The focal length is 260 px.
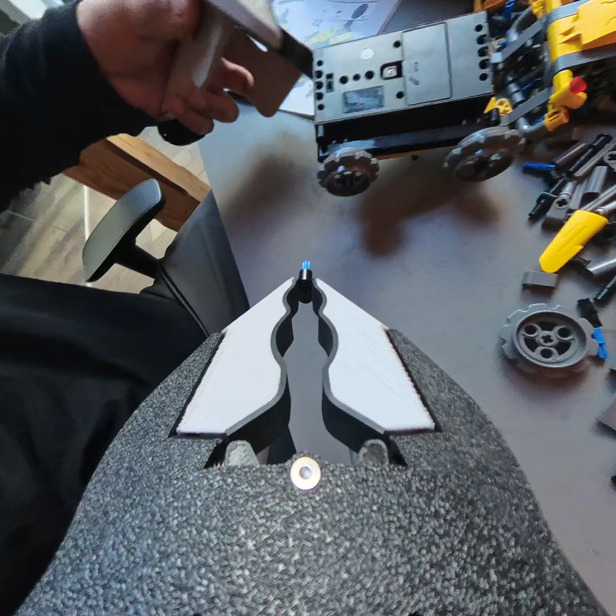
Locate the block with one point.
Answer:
(400, 83)

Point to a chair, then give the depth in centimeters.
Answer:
(123, 226), 44.2 centimeters

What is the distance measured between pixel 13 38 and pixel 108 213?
0.302 metres

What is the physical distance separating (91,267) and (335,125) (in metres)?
0.527

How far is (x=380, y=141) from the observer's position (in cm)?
17.0

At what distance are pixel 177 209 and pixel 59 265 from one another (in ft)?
6.947

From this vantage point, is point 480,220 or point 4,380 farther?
point 4,380

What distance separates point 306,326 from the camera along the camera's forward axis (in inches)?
8.79

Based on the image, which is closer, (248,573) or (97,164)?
(248,573)

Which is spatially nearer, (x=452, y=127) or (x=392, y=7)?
(x=452, y=127)

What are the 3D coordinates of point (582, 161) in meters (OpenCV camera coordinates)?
(0.161, -0.086, 0.152)

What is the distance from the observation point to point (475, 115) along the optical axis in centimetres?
15.9

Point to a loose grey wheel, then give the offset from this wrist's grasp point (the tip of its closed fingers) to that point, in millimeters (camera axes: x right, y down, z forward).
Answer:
(546, 340), offset (132, 32, -11)

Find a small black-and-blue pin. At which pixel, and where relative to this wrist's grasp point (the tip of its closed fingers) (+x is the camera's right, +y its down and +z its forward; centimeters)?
[305, 273], offset (-0.1, -0.5, -0.9)

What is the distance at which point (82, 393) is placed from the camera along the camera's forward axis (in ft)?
0.825

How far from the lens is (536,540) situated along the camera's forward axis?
46mm

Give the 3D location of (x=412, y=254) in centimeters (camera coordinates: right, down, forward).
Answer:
(7.8, -4.0, 19.3)

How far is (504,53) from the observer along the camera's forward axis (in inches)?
6.84

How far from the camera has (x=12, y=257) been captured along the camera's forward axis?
9.553 feet

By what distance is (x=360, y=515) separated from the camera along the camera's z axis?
0.046 meters

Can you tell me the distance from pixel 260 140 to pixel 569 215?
0.943ft
